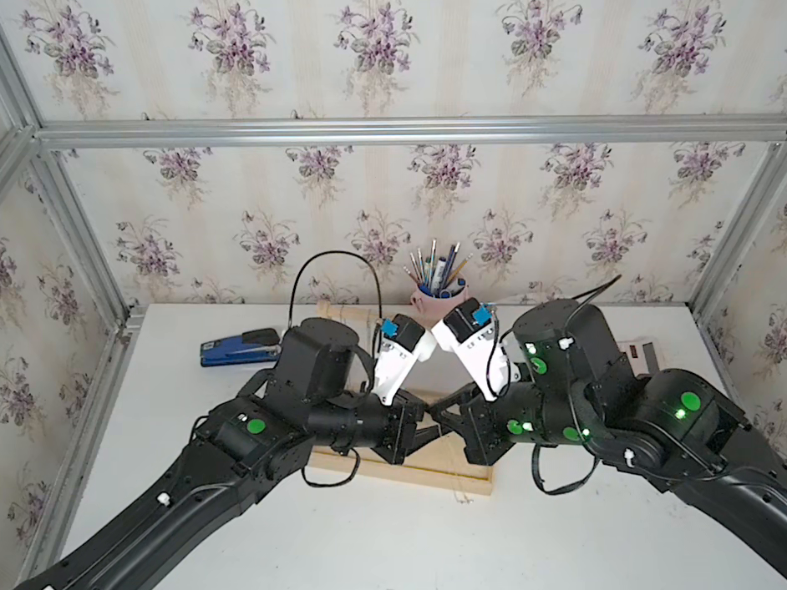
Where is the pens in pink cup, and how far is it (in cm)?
(438, 276), 113.7 cm
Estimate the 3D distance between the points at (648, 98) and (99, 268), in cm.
100.1
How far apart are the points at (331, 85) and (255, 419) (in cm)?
62.3
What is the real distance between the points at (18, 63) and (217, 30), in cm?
29.3
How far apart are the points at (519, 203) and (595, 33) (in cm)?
29.5
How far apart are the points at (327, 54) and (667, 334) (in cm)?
81.6
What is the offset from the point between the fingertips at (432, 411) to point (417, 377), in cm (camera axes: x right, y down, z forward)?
-1.7, -3.8, -3.0
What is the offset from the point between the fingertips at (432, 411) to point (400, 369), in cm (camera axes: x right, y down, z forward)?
-3.5, -4.6, -3.2
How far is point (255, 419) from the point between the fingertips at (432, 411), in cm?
20.4
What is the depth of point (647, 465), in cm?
44.0
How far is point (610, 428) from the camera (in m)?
0.457
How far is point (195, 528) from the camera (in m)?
0.567
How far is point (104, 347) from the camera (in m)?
1.209
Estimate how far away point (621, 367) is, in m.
0.487
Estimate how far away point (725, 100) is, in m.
0.964
